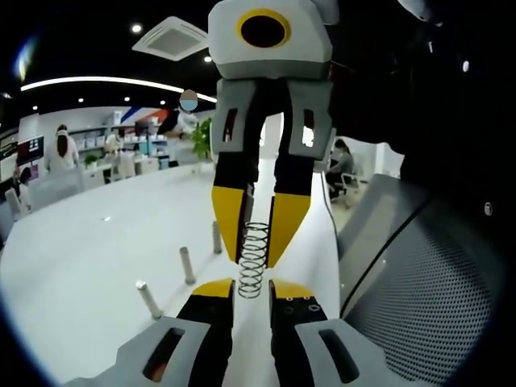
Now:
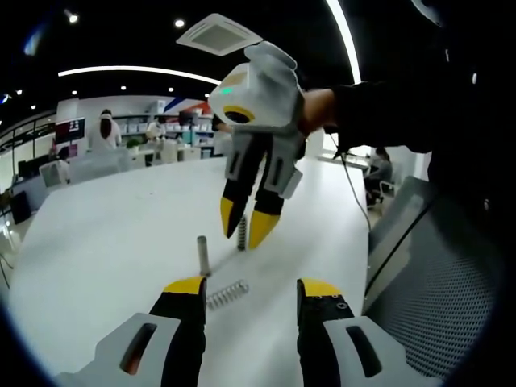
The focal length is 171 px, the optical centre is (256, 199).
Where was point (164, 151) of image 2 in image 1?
[122, 165]
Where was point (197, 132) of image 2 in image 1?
[154, 141]
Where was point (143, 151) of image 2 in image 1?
[101, 166]
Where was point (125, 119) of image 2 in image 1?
[83, 134]
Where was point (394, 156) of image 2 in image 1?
[354, 148]
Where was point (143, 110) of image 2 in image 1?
[101, 122]
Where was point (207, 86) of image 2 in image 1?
[162, 93]
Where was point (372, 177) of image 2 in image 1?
[333, 171]
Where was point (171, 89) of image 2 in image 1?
[127, 99]
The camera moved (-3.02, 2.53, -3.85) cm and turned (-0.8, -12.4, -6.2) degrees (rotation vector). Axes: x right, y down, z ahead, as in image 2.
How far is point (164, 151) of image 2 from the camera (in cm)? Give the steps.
Match in image 1: (122, 165)
Lens distortion: too large to triangulate
Estimated depth ≈ 243.1 cm
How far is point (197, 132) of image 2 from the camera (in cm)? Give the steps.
Match in image 1: (154, 141)
Lens distortion: too large to triangulate
Estimated depth ≈ 398.9 cm
